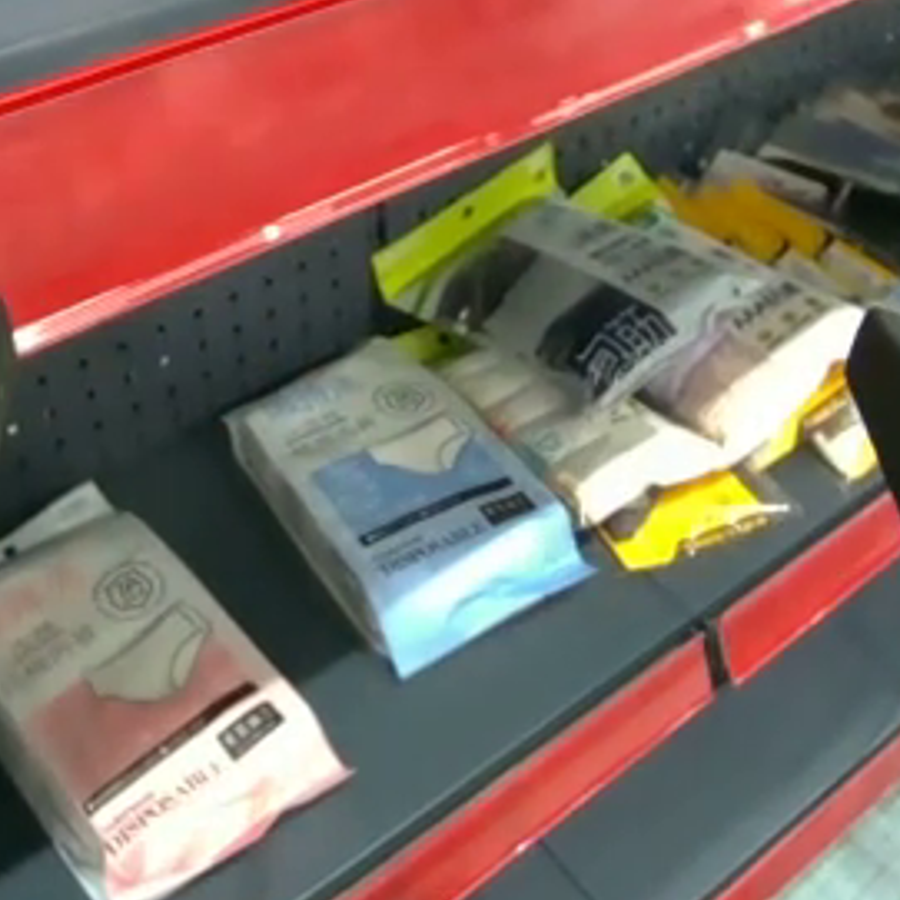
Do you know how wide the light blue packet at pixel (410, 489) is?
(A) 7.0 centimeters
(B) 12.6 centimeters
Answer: (B) 12.6 centimeters
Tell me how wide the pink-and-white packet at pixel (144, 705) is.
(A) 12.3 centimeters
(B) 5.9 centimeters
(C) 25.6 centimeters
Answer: (A) 12.3 centimeters
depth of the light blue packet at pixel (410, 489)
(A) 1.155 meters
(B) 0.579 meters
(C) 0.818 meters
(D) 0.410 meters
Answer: (B) 0.579 meters
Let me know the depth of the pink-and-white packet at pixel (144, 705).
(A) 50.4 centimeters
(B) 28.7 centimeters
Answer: (A) 50.4 centimeters
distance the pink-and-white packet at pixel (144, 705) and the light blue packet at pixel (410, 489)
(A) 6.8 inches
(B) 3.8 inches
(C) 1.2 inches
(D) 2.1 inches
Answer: (A) 6.8 inches
